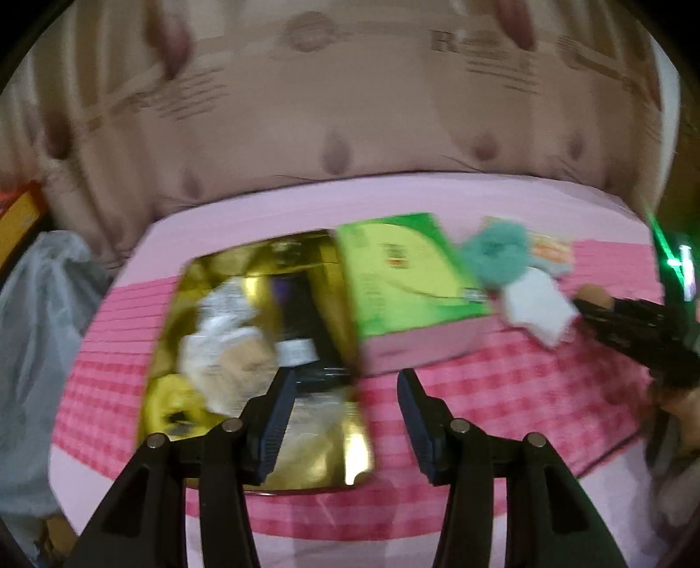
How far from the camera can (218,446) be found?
63 millimetres

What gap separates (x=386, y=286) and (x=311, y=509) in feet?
0.55

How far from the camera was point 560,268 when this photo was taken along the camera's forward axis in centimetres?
23.1

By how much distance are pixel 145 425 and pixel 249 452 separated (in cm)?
15.7

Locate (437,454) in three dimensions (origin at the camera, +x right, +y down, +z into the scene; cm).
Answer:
(2.7, 4.5, 6.7)

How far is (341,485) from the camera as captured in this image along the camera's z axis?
0.402 ft

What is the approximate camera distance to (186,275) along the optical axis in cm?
25.8

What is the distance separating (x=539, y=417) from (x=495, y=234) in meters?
0.18

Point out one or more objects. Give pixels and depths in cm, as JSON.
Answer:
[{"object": "gold tin", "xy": [333, 446], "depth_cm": 14.0}]

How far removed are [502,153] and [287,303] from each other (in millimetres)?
467

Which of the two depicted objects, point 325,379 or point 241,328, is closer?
point 325,379

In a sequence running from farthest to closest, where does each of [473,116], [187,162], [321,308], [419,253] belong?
1. [187,162]
2. [473,116]
3. [321,308]
4. [419,253]

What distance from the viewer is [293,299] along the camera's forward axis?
0.24m

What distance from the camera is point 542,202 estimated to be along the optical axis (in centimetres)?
35.5

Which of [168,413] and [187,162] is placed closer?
[168,413]

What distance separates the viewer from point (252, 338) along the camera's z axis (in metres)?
0.20

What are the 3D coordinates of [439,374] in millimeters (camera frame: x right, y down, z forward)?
(76, 59, 203)

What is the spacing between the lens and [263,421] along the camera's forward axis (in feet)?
0.26
